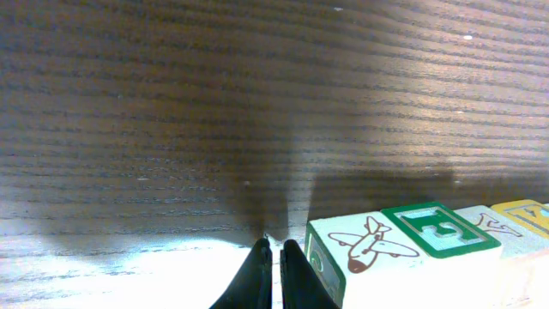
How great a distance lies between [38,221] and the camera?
76 mm

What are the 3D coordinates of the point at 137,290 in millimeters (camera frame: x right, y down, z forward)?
(-47, 46, 94)

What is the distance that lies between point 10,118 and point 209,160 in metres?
0.049

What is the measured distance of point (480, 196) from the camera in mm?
130

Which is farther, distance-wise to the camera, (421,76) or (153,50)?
(421,76)

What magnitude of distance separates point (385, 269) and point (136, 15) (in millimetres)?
95

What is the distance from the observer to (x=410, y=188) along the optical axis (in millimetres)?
114

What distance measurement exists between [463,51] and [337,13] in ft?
0.170

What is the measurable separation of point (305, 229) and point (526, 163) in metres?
0.113

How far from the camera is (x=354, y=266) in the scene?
3.23 inches

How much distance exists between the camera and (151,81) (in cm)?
7.2

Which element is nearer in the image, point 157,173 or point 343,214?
point 157,173

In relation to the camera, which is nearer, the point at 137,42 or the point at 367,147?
the point at 137,42

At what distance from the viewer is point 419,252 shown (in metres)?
0.088

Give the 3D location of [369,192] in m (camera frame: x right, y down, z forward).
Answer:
(0.036, 0.015, 0.108)

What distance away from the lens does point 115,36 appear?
67 mm

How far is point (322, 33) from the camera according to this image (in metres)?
0.081
